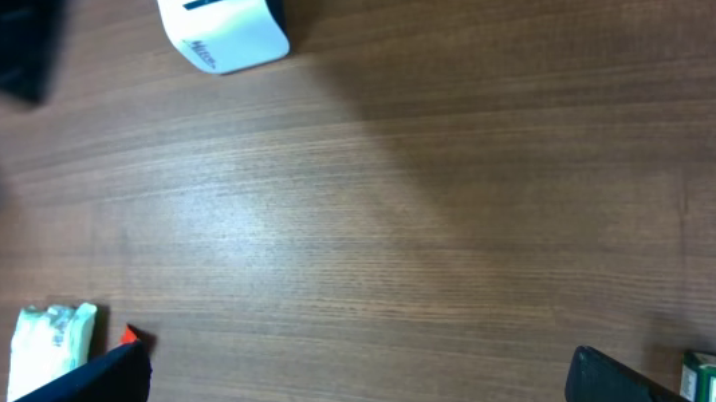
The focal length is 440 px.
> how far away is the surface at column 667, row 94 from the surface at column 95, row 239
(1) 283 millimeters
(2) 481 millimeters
(2)
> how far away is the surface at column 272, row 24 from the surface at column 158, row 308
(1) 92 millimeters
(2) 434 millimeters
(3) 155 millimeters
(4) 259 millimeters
(4)
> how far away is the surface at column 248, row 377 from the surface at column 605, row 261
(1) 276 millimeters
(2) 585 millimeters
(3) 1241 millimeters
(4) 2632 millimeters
(1)
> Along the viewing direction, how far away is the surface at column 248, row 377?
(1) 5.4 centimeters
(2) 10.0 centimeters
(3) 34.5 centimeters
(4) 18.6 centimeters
(3)
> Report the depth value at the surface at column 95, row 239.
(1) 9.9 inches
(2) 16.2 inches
(2)
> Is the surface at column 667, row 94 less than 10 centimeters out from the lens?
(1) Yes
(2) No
(2)
